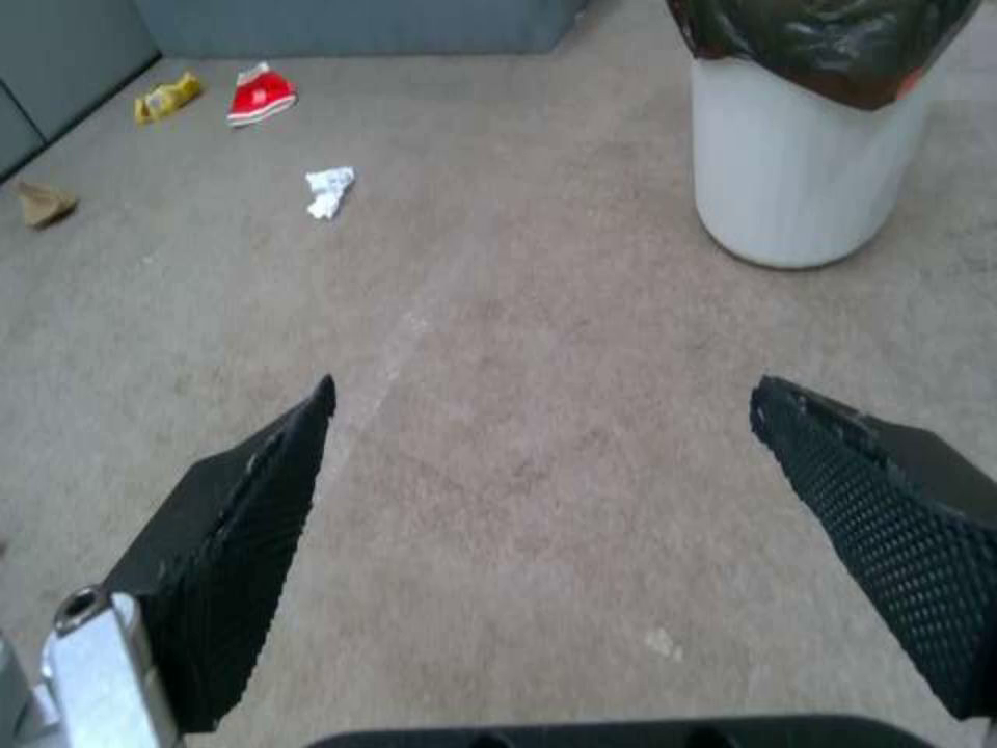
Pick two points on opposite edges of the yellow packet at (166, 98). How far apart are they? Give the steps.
Physical size ≈ 19.9 cm
Edges: (132, 115), (199, 82)
Size in pixels = √((199 − 132)² + (115 − 82)²) = 75 px
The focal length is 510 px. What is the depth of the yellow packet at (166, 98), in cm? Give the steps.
Distance = focal length × physical size / size in pixels = 510 × 19.9 / 75 = 135.3 cm
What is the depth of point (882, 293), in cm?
51.1
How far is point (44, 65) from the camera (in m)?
1.425
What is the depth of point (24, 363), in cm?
86.3
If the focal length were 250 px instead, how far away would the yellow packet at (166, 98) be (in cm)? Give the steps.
Distance = focal length × physical size / size in pixels = 250 × 19.9 / 75 = 66.3 cm
